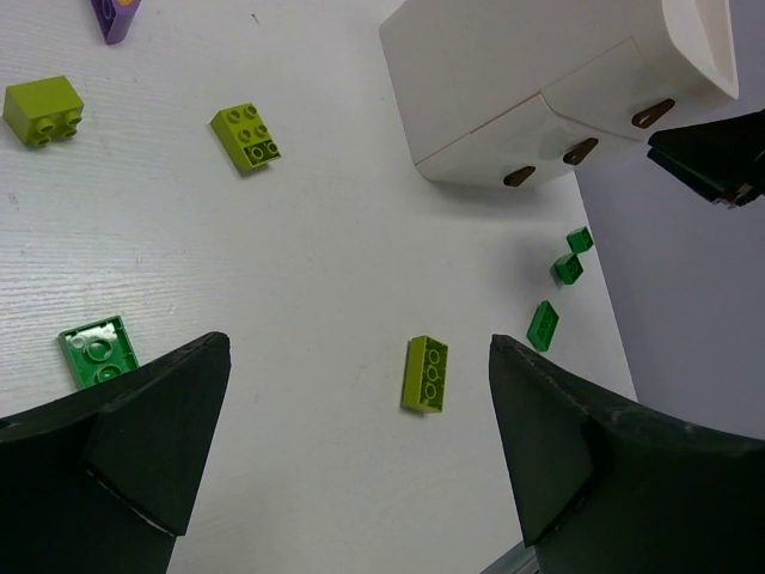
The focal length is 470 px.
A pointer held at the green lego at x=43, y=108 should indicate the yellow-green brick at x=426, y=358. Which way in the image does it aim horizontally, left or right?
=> Right
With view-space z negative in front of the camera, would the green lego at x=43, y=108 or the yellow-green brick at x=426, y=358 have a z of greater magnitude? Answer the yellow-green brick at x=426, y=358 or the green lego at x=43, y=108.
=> The yellow-green brick
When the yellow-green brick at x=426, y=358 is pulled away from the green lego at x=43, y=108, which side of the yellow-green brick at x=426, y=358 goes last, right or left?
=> Left
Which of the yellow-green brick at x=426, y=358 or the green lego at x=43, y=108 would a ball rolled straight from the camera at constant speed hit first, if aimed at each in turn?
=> The green lego
